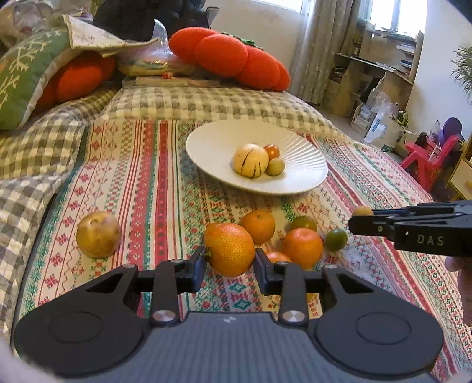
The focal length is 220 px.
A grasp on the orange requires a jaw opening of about 1.2 in.
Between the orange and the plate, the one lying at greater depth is the plate.
